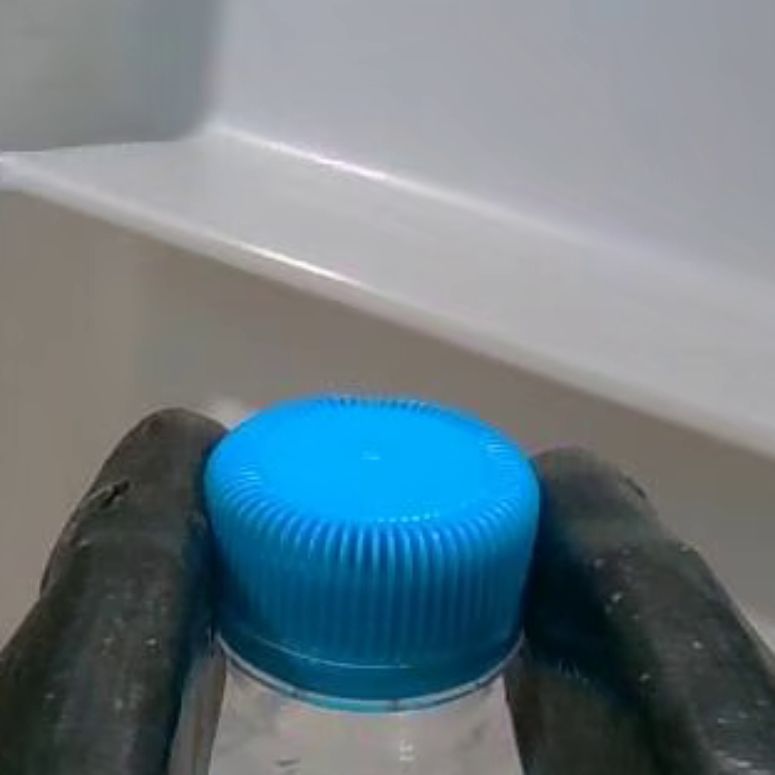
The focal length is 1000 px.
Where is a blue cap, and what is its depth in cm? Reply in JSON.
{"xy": [371, 520], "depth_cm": 7.5}
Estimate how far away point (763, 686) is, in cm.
6.3
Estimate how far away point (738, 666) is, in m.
0.064
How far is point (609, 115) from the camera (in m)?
0.257
